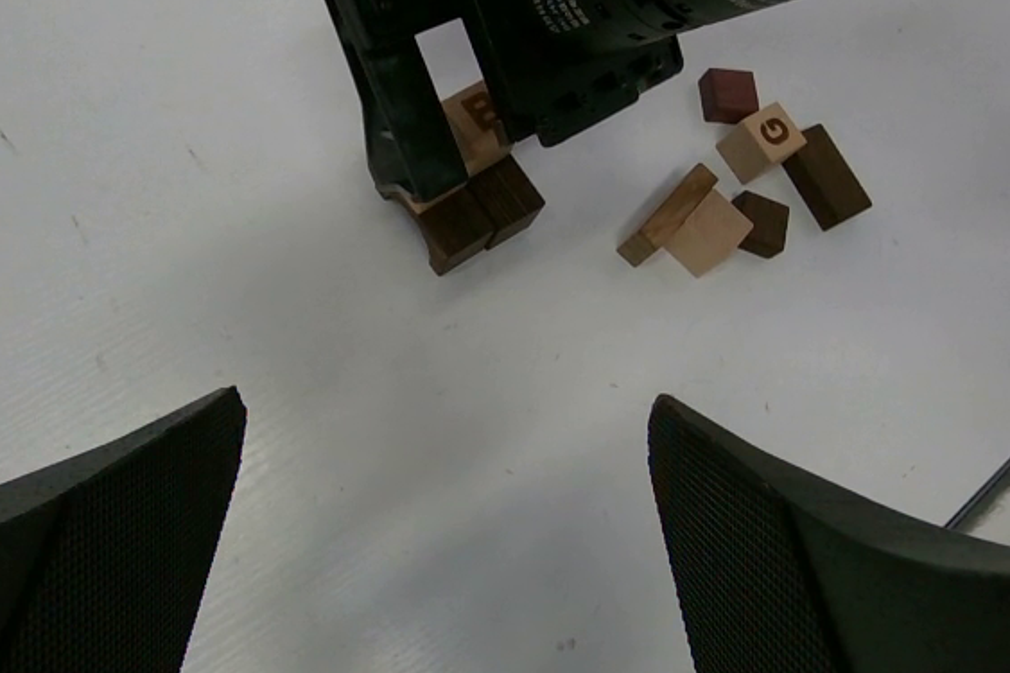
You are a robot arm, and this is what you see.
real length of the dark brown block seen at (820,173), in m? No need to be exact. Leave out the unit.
0.05

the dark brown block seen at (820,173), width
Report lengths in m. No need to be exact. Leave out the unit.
0.03

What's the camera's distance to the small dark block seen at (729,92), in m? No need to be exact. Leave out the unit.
0.41

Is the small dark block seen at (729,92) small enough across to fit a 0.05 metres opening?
yes

